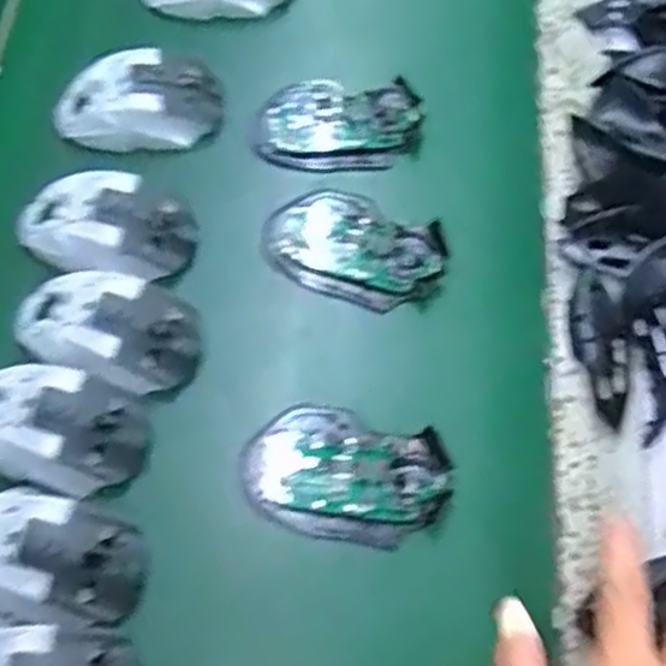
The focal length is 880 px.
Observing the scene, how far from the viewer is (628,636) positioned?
1.168ft

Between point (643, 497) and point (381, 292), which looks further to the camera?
point (381, 292)

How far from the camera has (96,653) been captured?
0.44 m

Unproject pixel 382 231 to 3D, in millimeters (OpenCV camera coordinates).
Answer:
(31, -65, 565)

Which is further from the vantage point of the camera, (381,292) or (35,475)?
(381,292)

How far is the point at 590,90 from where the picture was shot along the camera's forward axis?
63.0 centimetres

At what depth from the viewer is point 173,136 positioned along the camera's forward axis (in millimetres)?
607

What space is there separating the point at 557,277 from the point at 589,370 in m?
0.07

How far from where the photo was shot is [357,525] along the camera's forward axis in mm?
493

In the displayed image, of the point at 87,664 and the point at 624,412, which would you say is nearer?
the point at 87,664

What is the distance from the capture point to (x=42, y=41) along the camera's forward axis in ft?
2.22

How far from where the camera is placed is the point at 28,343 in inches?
20.72

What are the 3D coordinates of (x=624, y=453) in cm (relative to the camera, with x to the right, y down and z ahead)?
(16.7, 7.0, 51.3)

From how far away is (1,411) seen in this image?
0.49 m

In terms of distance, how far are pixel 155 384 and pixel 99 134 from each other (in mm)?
193

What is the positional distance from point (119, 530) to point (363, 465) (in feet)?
0.46

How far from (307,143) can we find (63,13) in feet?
0.81

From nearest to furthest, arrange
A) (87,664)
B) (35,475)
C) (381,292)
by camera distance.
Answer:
(87,664) → (35,475) → (381,292)

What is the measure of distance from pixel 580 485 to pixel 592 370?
70 mm

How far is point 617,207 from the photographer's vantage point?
1.794 ft

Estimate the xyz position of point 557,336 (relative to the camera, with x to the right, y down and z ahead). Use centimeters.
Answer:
(13.7, 0.2, 54.8)

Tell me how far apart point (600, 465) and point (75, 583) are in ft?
0.98

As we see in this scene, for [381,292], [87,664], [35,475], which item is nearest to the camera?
[87,664]
